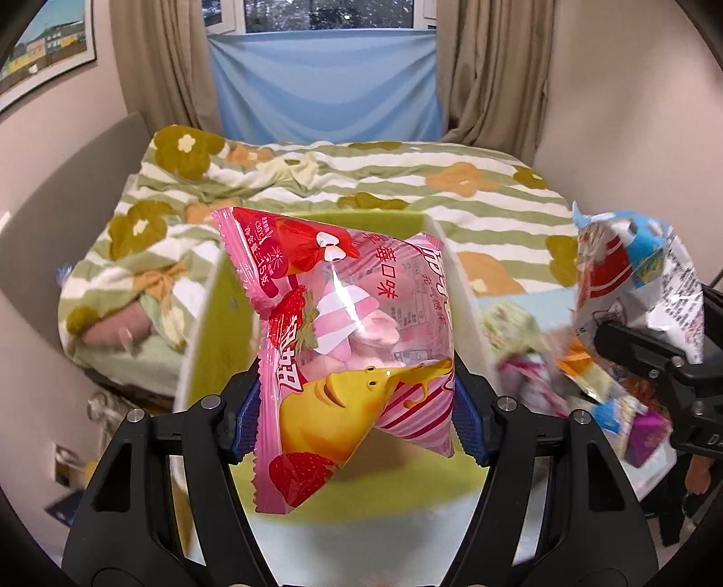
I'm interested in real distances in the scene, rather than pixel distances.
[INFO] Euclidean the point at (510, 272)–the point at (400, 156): 64.0 cm
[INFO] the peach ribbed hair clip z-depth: can't see any peach ribbed hair clip
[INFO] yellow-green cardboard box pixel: (221, 325)
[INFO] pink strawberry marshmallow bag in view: true
